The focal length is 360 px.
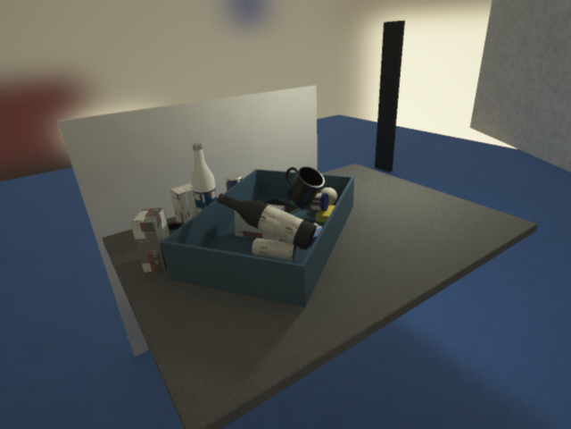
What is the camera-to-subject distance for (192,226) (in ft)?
3.49

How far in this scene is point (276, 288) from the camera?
0.87 metres

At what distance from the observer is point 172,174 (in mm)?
1640

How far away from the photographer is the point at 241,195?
133.7cm

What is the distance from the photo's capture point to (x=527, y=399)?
1536mm

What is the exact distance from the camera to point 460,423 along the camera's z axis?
1.46m

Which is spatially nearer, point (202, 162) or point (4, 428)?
point (202, 162)

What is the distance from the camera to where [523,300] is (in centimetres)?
208.6

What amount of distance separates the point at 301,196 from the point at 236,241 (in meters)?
0.26

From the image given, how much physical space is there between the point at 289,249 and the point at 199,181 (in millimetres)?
382

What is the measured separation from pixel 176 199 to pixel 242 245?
0.31 m

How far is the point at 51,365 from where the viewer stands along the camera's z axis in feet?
6.02

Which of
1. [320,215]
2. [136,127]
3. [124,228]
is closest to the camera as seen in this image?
[320,215]

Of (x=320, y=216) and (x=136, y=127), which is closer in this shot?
(x=320, y=216)

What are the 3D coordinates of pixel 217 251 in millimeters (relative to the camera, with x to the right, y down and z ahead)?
(-170, 92, 893)

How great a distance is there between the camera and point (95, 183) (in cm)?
146.9

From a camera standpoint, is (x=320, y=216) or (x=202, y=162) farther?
(x=320, y=216)

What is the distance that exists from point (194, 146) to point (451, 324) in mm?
1659

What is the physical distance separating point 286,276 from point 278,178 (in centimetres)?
64.4

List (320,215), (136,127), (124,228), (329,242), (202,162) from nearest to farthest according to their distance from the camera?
(329,242) < (202,162) < (320,215) < (136,127) < (124,228)

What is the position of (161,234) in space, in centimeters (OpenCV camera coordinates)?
(-35.4, 5.7, 101.8)

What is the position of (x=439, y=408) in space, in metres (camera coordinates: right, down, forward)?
(0.653, 0.823, 1.517)

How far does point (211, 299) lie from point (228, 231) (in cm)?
35.2
